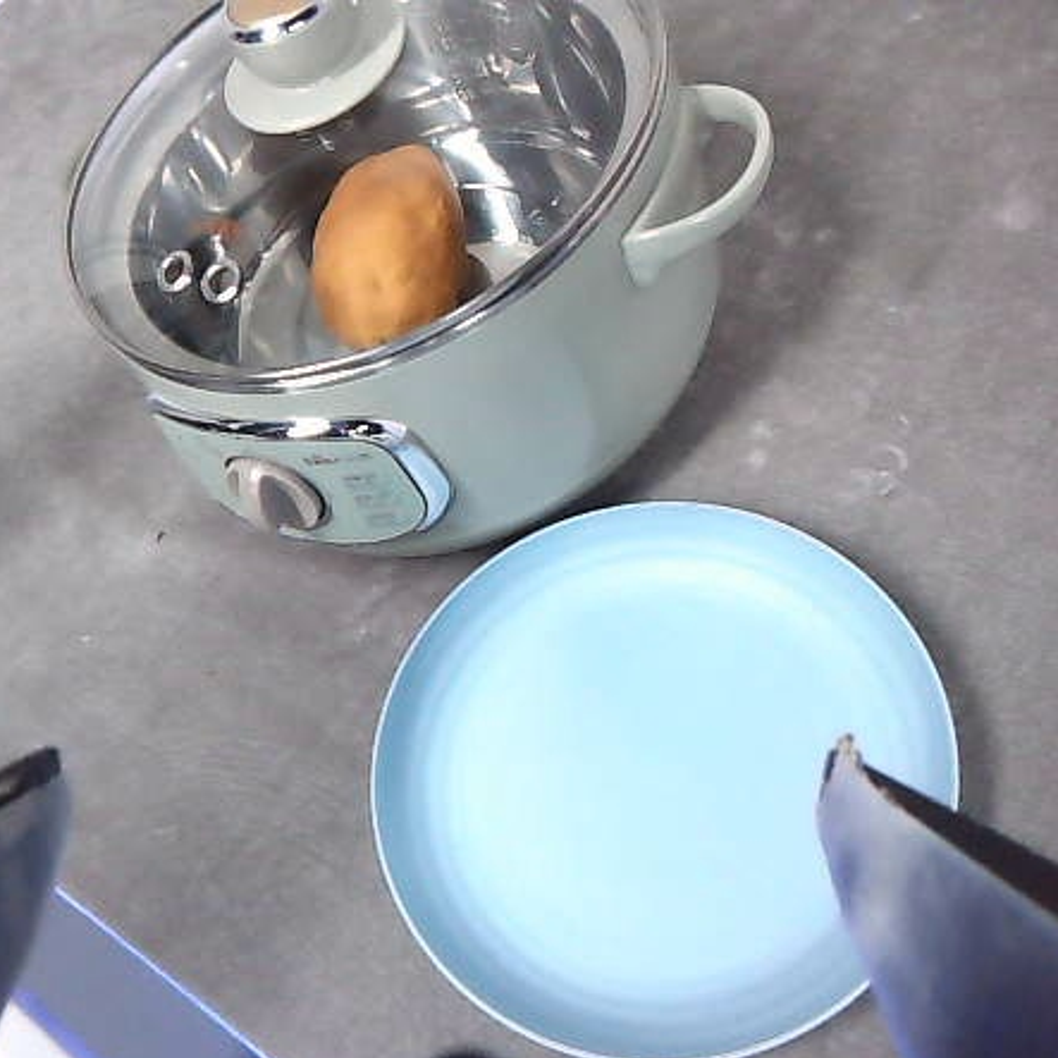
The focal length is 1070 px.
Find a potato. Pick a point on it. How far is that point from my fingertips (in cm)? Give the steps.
Where the fingertips would meet: pixel (448, 777), depth: about 13.4 cm
Potato: pixel (390, 240), depth: about 42.4 cm
Ahead = object depth - fingertip depth = 42.4 - 13.4 = 29.0 cm
Right of the fingertips: about -2.3 cm
Down from the fingertips: about -15.6 cm
Distance = sqrt(ahead^2 + right^2 + down^2) = sqrt(29.0^2 + (-2.3)^2 + (-15.6)^2) = 33.0 cm
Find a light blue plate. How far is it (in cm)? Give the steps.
Location: (617, 710)
Edges: (528, 1032), (783, 527)
Apparent span = sqrt((783 - 528)^2 + (1032 - 527)^2) = 566 px
Real span: about 19.9 cm
Depth = focal length * real span / apparent span = 1070 * 19.9 / 566 = 37.6 cm
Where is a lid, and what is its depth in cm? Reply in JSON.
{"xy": [533, 96], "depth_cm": 46.2}
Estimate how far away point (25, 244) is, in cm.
68.4
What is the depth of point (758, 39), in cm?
55.6
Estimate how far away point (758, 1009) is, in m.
0.339
